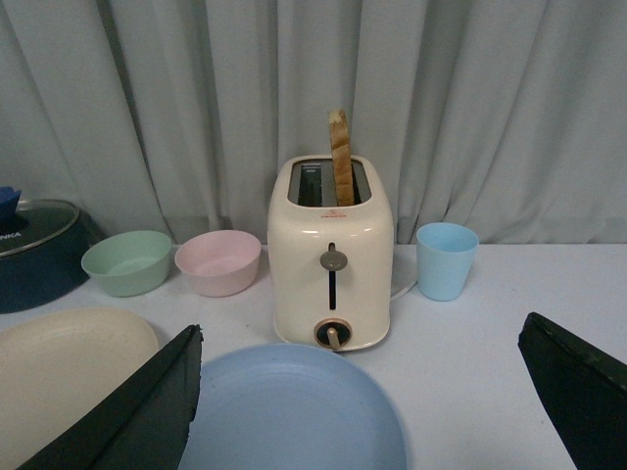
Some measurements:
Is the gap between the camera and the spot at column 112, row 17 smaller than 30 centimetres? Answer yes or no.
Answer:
No
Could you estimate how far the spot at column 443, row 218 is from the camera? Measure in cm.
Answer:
59.1 centimetres
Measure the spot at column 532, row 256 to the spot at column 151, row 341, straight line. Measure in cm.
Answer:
54.5 centimetres
